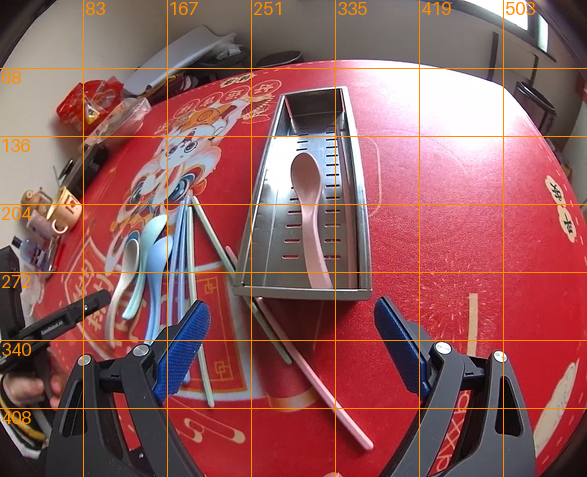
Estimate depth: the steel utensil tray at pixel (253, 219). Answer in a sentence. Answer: The distance between the camera and the steel utensil tray at pixel (253, 219) comes out to 18.2 centimeters.
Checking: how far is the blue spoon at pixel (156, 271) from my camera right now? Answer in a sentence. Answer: The blue spoon at pixel (156, 271) sits 21.8 centimeters from the camera.
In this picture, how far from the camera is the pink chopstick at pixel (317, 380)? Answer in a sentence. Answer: The pink chopstick at pixel (317, 380) appears at a camera distance of 14.8 centimeters.
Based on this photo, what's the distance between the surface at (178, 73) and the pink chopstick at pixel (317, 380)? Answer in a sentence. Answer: The distance separating the surface at (178, 73) and the pink chopstick at pixel (317, 380) is roughly 111.9 centimeters.
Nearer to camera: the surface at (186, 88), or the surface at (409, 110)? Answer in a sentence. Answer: Looking at the surface at (186, 88) and the surface at (409, 110), what sits nearer the lens is the surface at (409, 110).
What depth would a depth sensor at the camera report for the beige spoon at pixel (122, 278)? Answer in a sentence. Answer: The depth of the beige spoon at pixel (122, 278) is 23.4 centimeters.
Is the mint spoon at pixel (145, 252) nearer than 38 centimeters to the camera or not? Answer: yes
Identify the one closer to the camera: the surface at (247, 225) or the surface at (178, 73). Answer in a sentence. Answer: Measured from the camera, the closer of the surface at (247, 225) and the surface at (178, 73) is the surface at (247, 225).
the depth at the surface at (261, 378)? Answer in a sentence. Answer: Relative to the camera, the surface at (261, 378) sits at a depth of 16.1 centimeters.
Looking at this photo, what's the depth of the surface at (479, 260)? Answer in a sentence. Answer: The depth of the surface at (479, 260) is 15.4 centimeters.
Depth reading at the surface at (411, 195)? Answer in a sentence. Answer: The distance from the camera to the surface at (411, 195) is 20.2 centimeters.
